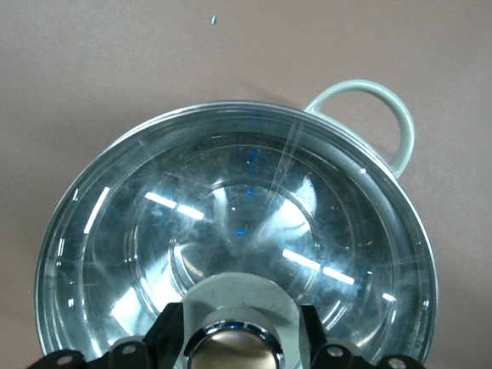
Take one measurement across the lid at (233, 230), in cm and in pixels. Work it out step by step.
Physical size ≈ 21.6 cm
Edges: (48, 229), (424, 233)
Size in the image = √((424 − 48)² + (233 − 229)²) = 376 px
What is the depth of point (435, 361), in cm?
36.0
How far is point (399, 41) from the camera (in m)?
0.300
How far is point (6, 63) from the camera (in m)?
0.299
